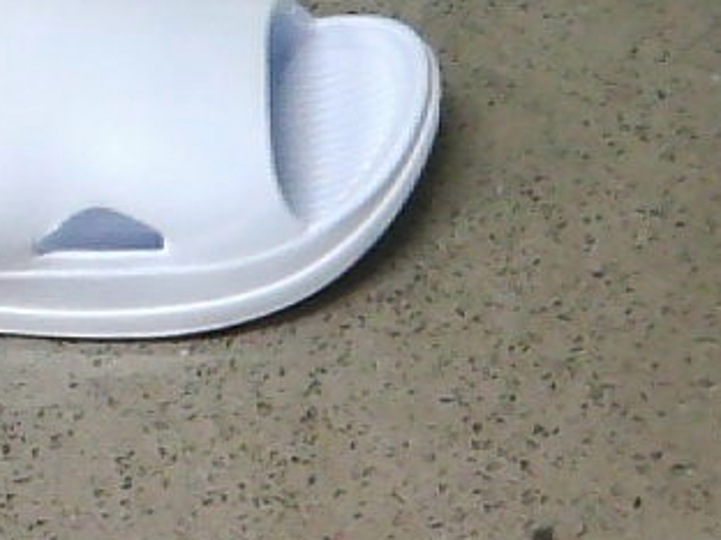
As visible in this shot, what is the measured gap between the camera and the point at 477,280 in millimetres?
309

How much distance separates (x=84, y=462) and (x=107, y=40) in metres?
0.106

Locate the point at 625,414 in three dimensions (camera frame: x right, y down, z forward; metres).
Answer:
(0.065, 0.036, 0.282)

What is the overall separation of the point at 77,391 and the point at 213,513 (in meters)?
0.051

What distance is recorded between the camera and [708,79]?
1.184ft

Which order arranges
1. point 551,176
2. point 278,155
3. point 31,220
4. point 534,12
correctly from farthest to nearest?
point 534,12 > point 551,176 > point 278,155 > point 31,220

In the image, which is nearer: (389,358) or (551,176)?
(389,358)

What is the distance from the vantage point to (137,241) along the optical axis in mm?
282

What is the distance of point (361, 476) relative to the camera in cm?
27.0

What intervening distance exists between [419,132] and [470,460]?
8.8cm

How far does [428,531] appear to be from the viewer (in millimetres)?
261

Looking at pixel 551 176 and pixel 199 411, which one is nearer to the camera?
pixel 199 411

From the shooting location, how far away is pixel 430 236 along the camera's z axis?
32.0 centimetres

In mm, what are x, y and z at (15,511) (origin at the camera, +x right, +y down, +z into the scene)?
(-81, 57, 262)

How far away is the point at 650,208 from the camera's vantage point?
12.84 inches

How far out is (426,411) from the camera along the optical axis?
0.925ft

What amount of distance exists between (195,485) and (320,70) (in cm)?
12.6

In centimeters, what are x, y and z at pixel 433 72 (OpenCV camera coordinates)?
(2.0, -5.4, 31.7)

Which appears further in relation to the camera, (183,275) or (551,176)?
(551,176)

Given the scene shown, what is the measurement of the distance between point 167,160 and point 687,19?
189 mm

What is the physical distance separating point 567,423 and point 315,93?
0.115m

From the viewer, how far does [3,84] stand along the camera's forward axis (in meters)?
0.275

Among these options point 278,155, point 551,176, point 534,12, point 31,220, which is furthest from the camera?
point 534,12
